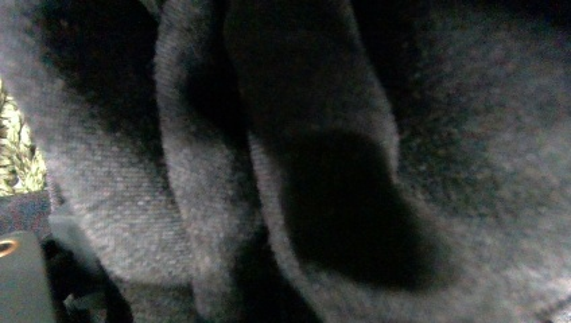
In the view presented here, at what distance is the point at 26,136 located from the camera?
11.1cm

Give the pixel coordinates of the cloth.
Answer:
(323, 135)
